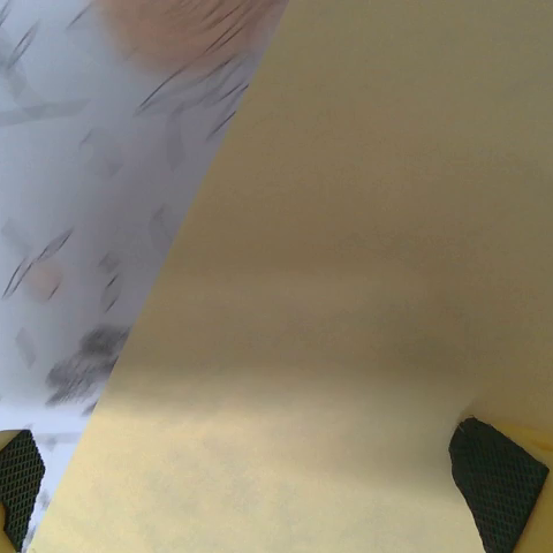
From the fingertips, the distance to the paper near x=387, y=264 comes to 4.7 cm.
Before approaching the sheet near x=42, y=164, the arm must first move 4.9 cm to the left and 5.1 cm up.
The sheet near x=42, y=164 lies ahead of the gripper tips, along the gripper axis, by 3.7 cm.
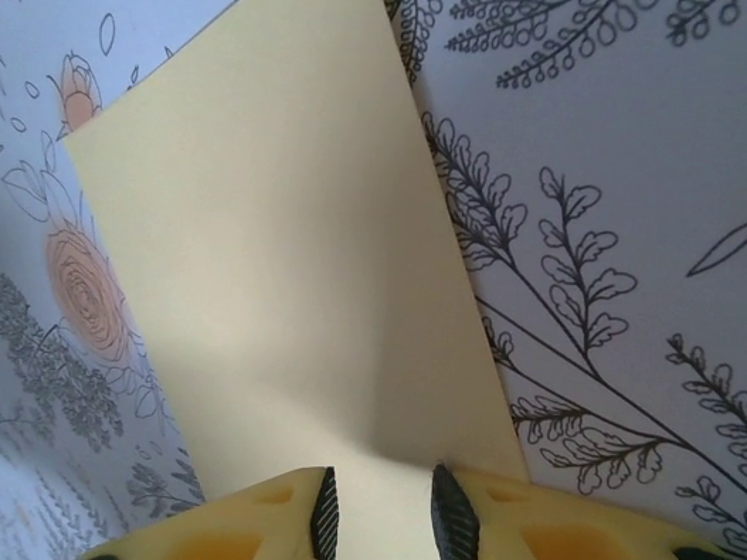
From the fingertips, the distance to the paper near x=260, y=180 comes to 5.7 cm.
